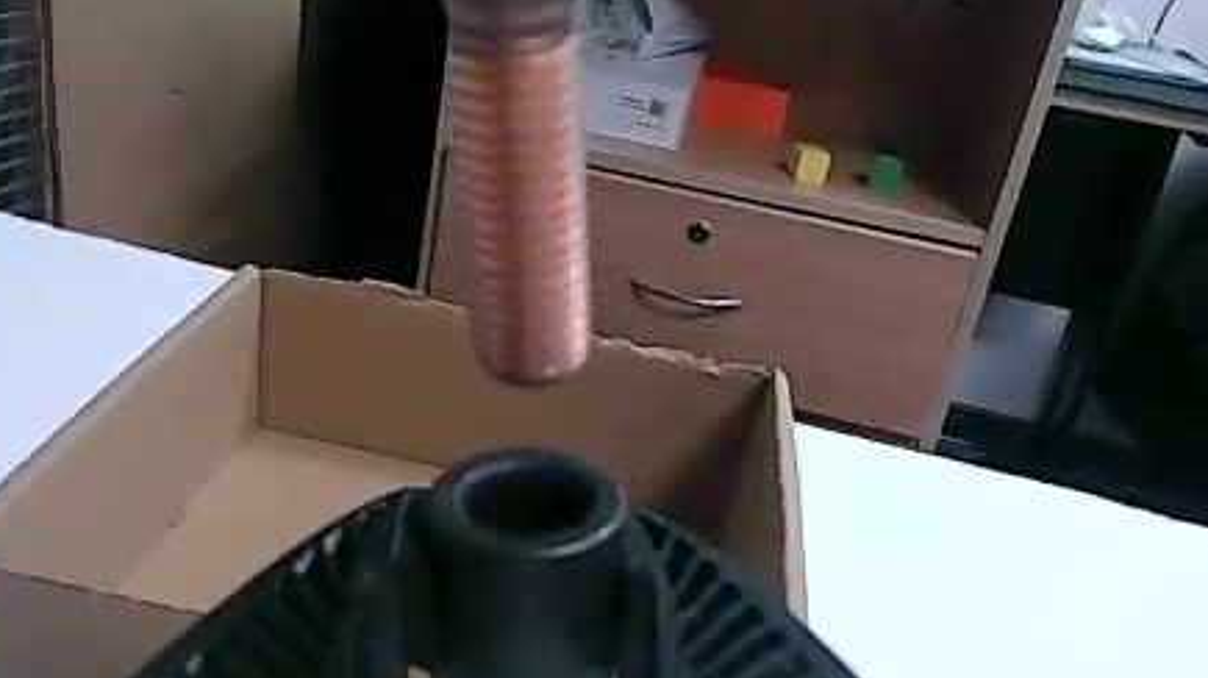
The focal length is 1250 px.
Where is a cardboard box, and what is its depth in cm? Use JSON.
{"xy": [73, 548], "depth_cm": 25.2}
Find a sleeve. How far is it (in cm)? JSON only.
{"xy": [520, 657], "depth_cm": 11.6}
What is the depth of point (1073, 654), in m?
0.316
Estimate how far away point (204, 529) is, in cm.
30.6
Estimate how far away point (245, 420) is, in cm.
34.3
